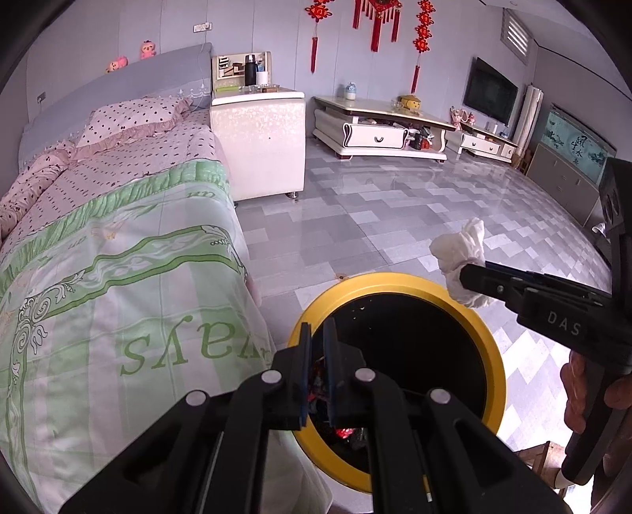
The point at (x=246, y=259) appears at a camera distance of 0.5 metres.
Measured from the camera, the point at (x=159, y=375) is 0.2 metres away.
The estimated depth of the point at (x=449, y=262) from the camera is 0.2 metres.
